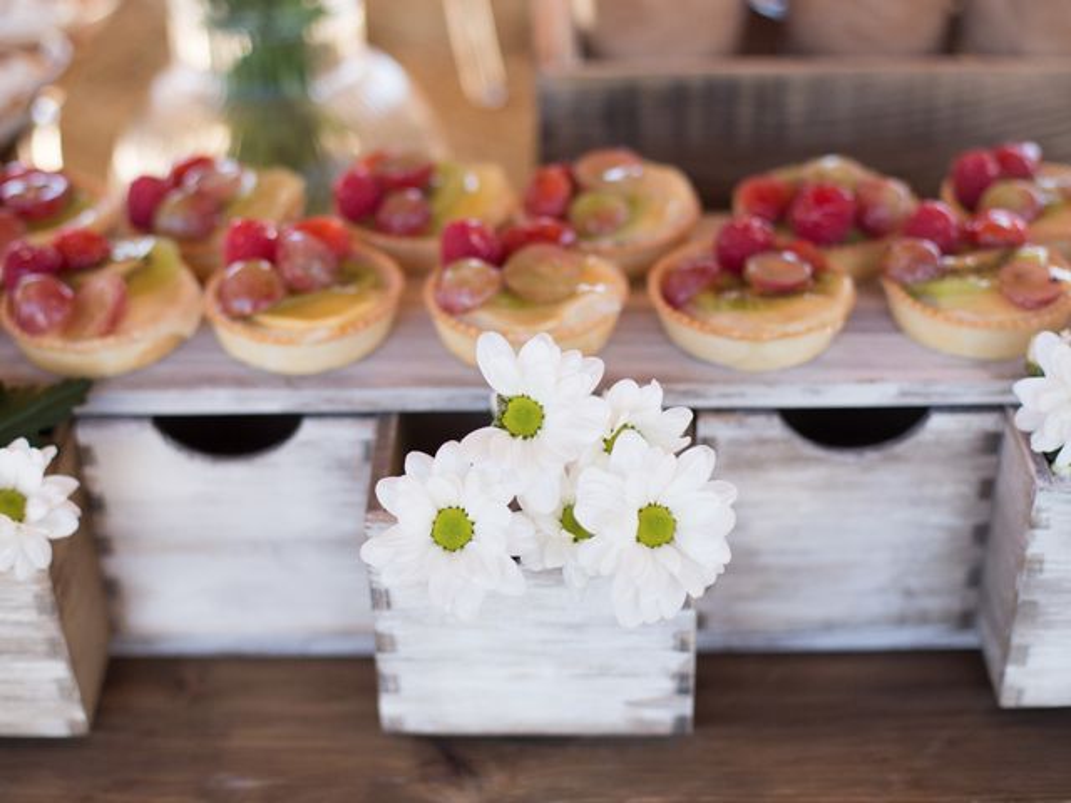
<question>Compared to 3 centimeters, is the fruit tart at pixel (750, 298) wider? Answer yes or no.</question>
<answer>yes</answer>
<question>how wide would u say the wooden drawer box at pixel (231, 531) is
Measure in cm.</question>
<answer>around 10.9 centimeters</answer>
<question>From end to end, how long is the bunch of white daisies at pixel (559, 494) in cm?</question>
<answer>around 12.4 centimeters</answer>
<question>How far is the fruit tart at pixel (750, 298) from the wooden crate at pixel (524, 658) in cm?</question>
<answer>around 16.6 centimeters</answer>
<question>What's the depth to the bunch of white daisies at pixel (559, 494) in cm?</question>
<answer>around 76.2 centimeters</answer>
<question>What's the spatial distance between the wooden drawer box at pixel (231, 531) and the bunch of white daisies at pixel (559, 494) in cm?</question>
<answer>around 17.2 centimeters</answer>
